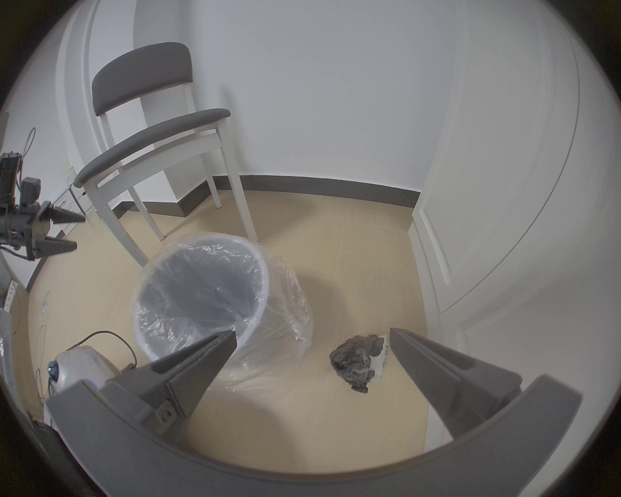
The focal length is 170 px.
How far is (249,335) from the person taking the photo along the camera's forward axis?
0.169m

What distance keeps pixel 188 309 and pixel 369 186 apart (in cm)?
80.7

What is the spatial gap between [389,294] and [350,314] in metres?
0.136

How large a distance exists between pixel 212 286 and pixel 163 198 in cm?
76.7

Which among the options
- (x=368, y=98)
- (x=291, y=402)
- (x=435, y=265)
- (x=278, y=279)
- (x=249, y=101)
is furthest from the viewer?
(x=249, y=101)

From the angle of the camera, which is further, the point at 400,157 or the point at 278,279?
the point at 400,157

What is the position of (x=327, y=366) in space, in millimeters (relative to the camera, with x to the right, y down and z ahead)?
(38, 265, 334)

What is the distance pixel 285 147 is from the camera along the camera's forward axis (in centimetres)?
69.1

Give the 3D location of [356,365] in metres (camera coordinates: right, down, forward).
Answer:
(0.069, 0.176, 0.219)

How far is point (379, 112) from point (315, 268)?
0.633 m

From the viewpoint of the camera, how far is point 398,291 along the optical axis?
1.501ft

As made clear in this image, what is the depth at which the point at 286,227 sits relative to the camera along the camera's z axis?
0.662 metres

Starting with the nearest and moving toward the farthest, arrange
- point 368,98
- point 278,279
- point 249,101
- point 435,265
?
point 278,279, point 435,265, point 368,98, point 249,101

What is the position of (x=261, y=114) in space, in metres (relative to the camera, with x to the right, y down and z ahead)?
(-0.215, -0.586, 0.594)

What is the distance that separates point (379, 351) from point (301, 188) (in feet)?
2.562

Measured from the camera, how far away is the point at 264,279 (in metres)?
0.219

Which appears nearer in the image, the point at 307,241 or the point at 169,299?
the point at 169,299

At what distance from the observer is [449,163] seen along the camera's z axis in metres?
0.321

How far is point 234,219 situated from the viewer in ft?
2.337

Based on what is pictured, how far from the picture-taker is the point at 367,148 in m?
0.620

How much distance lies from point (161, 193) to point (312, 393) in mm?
1044

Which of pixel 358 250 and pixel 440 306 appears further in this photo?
pixel 358 250

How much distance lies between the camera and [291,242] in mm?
604
